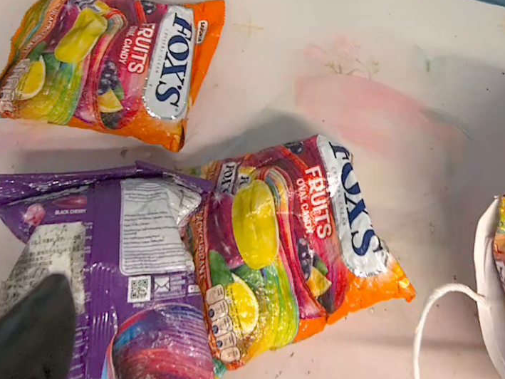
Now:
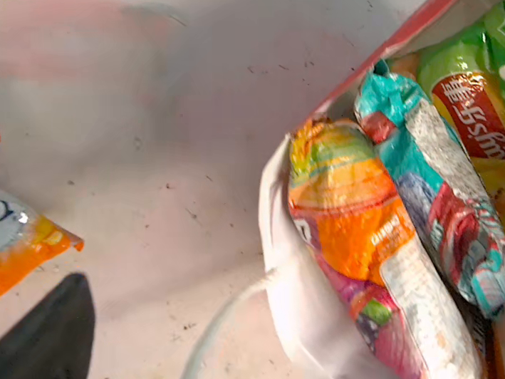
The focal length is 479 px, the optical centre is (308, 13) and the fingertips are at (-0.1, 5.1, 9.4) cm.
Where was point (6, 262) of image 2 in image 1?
[369, 287]
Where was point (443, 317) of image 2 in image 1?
out of view
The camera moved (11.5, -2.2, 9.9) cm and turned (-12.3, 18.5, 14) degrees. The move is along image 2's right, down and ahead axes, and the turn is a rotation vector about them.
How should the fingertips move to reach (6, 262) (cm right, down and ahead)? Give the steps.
In image 1: (369, 287)
Lens distortion: small
Corrected for the turn = (369, 287) rotated by (12.3, -18.5, -14) degrees = (262, 160)
Parallax in x = 262 - 6 = 256 px
Pixels from centre = 262 - 308 = -46 px
Depth = (focal length * move right - pixels from centre * move ahead) / parallax = (479 * 11.5 - (-46) * 9.9) / 256 = (5508.5 - (-455.4)) / 256 = 5963.9 / 256 = 23.3 cm
Right of the camera: about -14.6 cm
Down from the camera: about 11.2 cm
From the fingertips = (right, down, depth) - fingertips = (-14.6, 11.2, 23.3) - (-0.1, 5.1, 9.4) = (-14.5, 6.1, 13.9) cm
Between the fingers? no
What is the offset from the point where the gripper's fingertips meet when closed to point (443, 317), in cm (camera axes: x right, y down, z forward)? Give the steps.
In image 1: out of view, so can't triangulate
Depth: about 19.8 cm
Right of the camera: about 5.6 cm
Down from the camera: about 11.7 cm
From the fingertips = (right, down, depth) - fingertips = (5.6, 11.7, 19.8) - (-0.1, 5.1, 9.4) = (5.7, 6.6, 10.4) cm
Between the fingers? no
